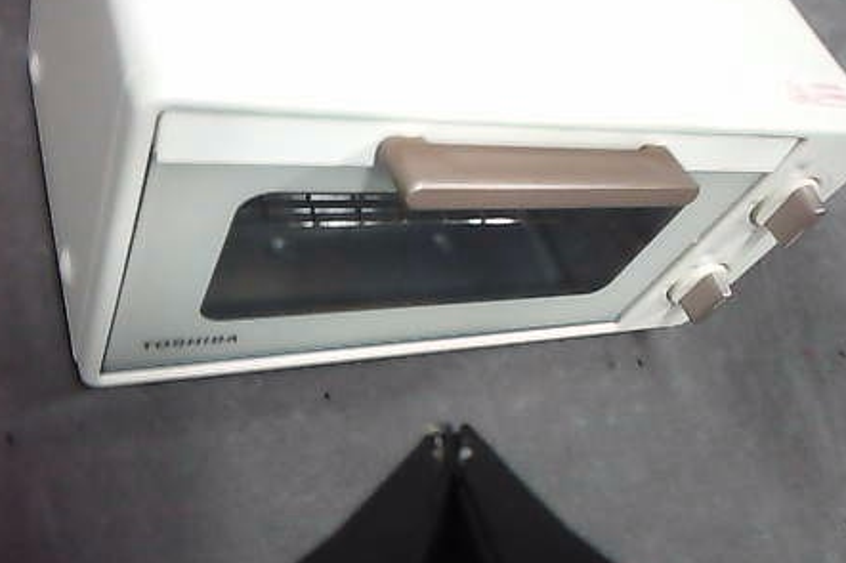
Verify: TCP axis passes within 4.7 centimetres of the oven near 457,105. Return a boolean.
True
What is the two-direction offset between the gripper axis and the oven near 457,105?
1 millimetre to the right, then 22 millimetres up.
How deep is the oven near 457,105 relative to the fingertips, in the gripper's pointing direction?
About 197 millimetres.
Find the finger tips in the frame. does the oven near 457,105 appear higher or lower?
The oven near 457,105 is higher in the frame.
